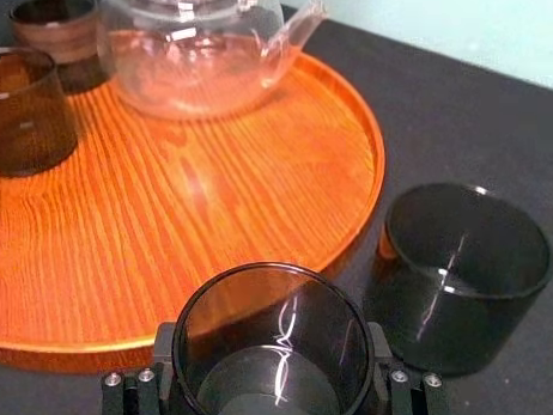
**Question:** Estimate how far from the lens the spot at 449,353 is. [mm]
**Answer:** 197 mm.

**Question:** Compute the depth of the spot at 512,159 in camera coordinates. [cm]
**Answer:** 32.7 cm.

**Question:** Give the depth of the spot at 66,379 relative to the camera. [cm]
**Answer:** 20.2 cm.

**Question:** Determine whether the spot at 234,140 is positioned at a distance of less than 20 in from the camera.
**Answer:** Yes.

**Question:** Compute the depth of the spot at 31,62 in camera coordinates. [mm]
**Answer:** 306 mm.

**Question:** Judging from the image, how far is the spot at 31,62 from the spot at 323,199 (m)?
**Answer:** 0.215 m.

